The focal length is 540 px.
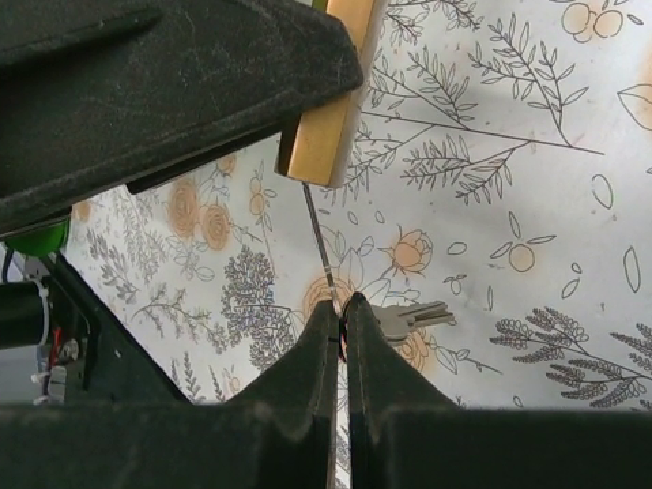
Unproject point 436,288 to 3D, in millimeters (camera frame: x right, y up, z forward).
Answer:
(42, -17, 202)

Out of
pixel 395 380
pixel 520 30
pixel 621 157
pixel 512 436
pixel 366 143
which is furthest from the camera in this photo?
pixel 366 143

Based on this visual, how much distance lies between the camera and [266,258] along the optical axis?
280mm

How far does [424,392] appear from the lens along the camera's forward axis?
83 millimetres

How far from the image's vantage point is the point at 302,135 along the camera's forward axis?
3.95 inches

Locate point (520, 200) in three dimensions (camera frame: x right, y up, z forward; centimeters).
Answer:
(6.5, 1.5, 17.6)

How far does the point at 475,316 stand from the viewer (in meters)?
0.189

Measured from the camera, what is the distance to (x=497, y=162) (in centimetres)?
18.2

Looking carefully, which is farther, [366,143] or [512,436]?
[366,143]

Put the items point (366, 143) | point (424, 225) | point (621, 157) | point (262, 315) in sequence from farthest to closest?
1. point (262, 315)
2. point (366, 143)
3. point (424, 225)
4. point (621, 157)

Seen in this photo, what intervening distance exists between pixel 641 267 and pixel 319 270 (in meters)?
0.138

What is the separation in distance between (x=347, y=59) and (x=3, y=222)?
6.2 centimetres

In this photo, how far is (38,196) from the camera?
0.086 metres

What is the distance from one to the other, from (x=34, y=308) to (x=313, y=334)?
468mm

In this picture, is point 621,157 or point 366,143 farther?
point 366,143

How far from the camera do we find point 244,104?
0.308 feet

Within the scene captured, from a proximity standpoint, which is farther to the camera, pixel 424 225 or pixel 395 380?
pixel 424 225

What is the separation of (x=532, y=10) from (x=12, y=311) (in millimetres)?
490

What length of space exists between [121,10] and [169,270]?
28.3cm

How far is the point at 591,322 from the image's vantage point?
159mm

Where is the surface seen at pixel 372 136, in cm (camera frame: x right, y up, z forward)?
(2.0, 4.5, 22.4)

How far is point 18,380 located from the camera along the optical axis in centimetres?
65.6
